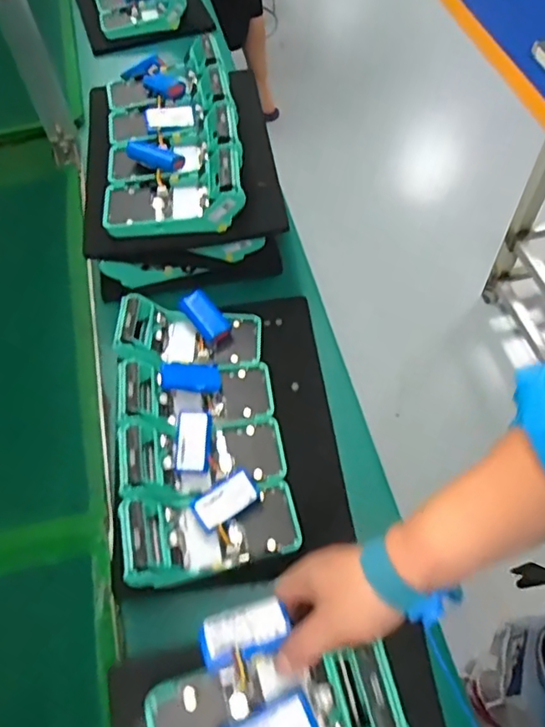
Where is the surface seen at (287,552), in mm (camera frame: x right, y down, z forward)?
(15, 188, 559)

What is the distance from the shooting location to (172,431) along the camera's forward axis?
622mm

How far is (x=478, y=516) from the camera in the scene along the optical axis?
0.36 meters

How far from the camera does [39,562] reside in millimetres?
574

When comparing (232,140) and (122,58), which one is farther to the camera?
(122,58)

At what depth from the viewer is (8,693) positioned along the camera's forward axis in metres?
0.50

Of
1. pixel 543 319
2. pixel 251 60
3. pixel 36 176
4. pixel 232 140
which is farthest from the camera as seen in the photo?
pixel 251 60

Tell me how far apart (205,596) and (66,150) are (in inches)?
28.79

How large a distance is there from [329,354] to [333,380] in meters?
0.04

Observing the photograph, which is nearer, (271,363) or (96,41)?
(271,363)

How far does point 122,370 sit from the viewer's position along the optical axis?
2.050 feet

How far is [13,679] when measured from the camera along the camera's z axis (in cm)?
50.4

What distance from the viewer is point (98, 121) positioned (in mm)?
786

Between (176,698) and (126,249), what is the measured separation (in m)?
0.49

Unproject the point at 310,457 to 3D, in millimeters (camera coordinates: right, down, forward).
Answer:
(42, 105, 626)

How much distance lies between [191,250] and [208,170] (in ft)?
0.34

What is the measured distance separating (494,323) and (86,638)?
145.9cm

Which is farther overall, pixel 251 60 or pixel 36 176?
pixel 251 60

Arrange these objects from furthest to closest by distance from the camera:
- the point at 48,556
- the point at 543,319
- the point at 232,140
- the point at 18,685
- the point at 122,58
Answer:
1. the point at 543,319
2. the point at 122,58
3. the point at 232,140
4. the point at 48,556
5. the point at 18,685

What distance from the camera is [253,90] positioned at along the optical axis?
837 mm

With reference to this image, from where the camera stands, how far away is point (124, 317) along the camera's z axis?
663 millimetres

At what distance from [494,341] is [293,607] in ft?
4.75

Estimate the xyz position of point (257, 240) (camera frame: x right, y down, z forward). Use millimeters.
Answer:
(-20, -157, 718)
